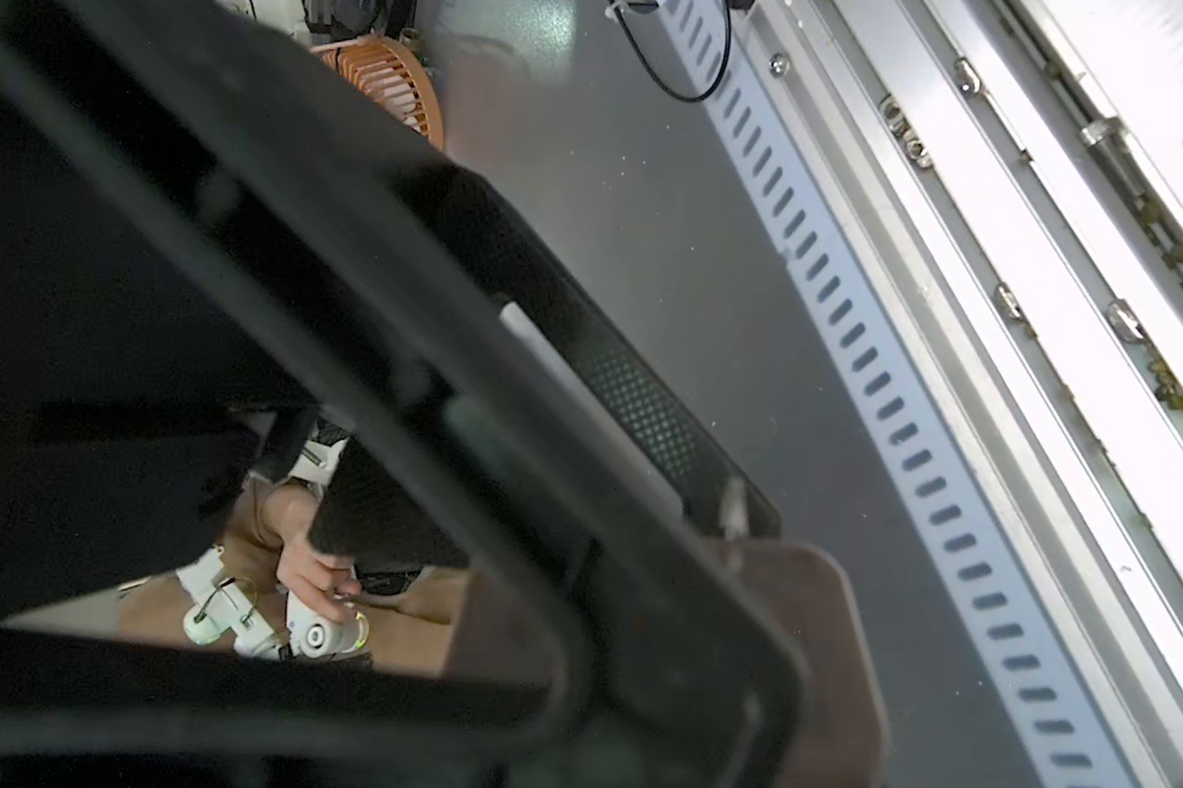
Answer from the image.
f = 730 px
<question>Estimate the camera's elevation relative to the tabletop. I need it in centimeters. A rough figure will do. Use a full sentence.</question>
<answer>The camera is 23 centimeters above the tabletop.</answer>
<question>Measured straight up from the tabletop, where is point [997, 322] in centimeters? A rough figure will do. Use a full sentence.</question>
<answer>Measured up from the tabletop, point [997, 322] is at 0 centimeters.</answer>
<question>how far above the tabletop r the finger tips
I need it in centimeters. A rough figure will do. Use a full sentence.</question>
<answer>To bring its tips level with the tabletop, the hand must descend 20 centimeters.</answer>
